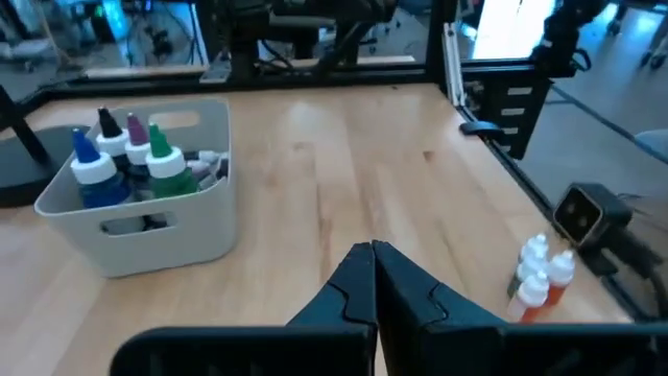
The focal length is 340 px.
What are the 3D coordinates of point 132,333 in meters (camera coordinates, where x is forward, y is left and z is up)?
(0.250, 0.153, -0.106)

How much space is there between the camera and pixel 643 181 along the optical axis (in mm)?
1712

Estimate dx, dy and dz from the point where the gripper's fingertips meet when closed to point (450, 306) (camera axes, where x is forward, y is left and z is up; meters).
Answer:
(-0.045, -0.012, -0.003)

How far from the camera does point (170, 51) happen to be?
293.2cm

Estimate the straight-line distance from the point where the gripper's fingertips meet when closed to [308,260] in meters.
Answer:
0.202

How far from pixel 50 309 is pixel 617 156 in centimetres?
251.8

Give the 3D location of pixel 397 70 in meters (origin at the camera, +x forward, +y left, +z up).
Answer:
(0.655, -0.117, 0.236)

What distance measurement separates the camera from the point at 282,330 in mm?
36

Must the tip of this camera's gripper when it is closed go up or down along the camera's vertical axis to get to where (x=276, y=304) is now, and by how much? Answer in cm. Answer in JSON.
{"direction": "down", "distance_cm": 7.0}

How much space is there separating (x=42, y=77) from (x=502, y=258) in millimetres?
4041

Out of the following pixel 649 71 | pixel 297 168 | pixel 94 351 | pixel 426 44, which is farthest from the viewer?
pixel 649 71

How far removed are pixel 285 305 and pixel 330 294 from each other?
212 millimetres

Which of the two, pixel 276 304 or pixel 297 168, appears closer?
pixel 276 304

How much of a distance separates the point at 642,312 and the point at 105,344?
1.327 feet

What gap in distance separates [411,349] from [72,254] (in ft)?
1.189

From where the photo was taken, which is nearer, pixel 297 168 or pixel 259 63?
pixel 297 168

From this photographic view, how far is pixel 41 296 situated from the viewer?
27.8 centimetres

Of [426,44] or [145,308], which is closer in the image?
[145,308]

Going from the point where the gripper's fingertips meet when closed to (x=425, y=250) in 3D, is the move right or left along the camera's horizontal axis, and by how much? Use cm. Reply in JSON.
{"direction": "right", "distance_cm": 7.2}

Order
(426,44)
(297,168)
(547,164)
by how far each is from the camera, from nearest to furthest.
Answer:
(297,168) < (426,44) < (547,164)

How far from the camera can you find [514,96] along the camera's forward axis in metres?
0.668

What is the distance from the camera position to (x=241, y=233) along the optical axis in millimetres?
334

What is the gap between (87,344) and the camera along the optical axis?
244 millimetres

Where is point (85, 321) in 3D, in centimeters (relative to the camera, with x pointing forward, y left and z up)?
(25.9, 19.4, -10.0)

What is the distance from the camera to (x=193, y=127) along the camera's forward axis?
0.414m

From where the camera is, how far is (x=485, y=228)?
333 millimetres

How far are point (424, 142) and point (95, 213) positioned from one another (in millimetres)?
381
